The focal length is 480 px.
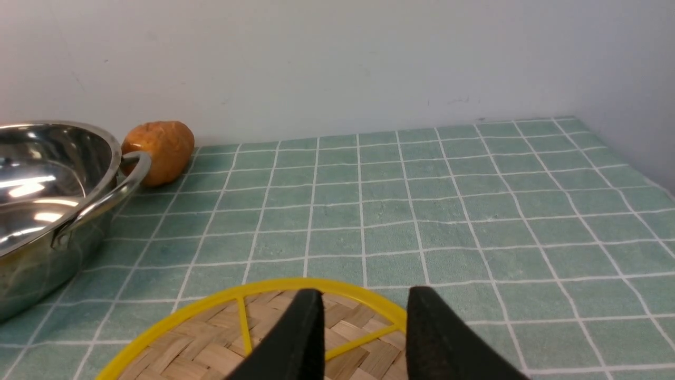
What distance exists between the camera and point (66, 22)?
1.520ft

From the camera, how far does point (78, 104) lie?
1.690 ft

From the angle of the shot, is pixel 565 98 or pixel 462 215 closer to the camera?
pixel 462 215

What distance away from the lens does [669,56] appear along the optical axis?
0.483m

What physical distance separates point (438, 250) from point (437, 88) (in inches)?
8.42

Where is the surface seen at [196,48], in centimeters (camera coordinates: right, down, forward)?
(-14.0, -14.5, 47.8)

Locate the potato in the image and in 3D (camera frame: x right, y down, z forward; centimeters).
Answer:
(157, 150), at (-16.3, -4.0, 43.5)

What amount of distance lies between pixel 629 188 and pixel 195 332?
35.6 centimetres

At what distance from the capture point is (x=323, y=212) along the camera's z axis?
407 mm

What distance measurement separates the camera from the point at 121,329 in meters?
0.317

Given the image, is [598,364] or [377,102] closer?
[598,364]

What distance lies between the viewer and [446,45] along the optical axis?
18.69 inches

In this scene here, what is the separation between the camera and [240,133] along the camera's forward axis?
1.749ft

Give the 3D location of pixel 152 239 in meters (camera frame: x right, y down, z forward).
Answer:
(-0.153, 0.037, 0.397)

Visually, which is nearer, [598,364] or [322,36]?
[598,364]

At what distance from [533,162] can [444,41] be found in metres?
0.146

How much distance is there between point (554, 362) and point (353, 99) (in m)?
0.327

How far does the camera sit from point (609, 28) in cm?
46.6
